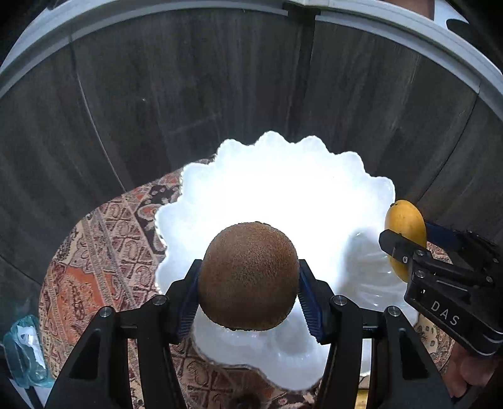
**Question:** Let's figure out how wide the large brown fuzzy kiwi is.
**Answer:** around 50mm

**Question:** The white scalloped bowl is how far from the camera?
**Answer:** around 252mm

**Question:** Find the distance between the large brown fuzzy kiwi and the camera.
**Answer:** around 84mm

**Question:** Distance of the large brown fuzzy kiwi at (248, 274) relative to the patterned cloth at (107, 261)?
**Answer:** around 214mm

